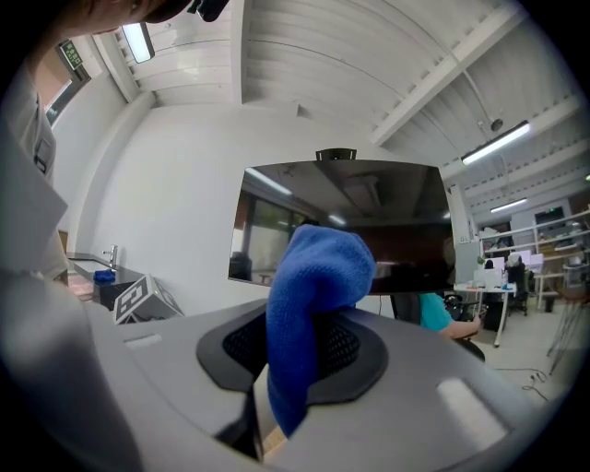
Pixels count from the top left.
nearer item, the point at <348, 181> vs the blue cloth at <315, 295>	The blue cloth at <315, 295>.
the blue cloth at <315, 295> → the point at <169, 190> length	1.65 m.
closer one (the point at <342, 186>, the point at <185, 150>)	The point at <342, 186>.
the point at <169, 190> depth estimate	1.05 m.
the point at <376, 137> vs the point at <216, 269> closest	The point at <216, 269>.
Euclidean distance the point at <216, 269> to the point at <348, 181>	1.15 m.
